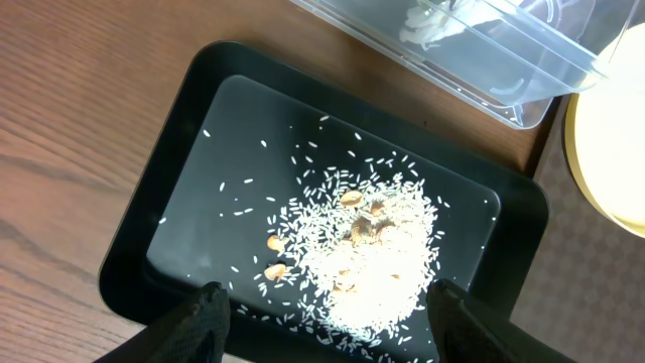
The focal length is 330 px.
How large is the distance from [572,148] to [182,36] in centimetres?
32.0

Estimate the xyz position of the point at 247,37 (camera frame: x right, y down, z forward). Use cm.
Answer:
(-5.8, -10.8, 24.4)

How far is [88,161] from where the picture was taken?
0.760 ft

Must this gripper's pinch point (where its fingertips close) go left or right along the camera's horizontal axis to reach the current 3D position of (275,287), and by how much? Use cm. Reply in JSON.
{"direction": "left", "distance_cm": 3.7}

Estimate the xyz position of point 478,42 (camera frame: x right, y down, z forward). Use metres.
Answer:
(0.095, -0.086, 0.201)

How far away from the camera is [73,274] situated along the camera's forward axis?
0.232m

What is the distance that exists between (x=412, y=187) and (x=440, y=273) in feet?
0.248

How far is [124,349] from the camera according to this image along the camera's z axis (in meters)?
0.058

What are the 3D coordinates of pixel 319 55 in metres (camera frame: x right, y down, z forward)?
(-0.004, -0.097, 0.251)

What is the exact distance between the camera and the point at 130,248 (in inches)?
8.68

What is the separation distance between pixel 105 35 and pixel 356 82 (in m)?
0.185

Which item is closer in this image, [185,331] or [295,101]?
[185,331]

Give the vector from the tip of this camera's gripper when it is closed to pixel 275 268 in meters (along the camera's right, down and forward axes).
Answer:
(-0.036, 0.031, 0.152)

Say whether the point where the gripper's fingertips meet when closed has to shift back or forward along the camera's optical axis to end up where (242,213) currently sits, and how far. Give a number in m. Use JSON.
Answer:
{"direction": "forward", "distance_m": 0.149}

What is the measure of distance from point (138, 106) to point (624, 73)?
402 mm

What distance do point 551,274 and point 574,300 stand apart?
0.110 feet

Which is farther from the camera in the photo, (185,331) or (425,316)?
(425,316)

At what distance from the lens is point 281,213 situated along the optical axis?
0.248 m

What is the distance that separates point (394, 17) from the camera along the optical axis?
224 millimetres

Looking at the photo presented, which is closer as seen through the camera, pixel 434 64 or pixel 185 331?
pixel 185 331

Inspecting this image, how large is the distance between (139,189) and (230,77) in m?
0.100

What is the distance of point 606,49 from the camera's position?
0.220 meters

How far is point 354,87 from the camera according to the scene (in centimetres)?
25.6

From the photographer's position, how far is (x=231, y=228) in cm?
24.3

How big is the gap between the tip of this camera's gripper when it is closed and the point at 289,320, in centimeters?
17.4
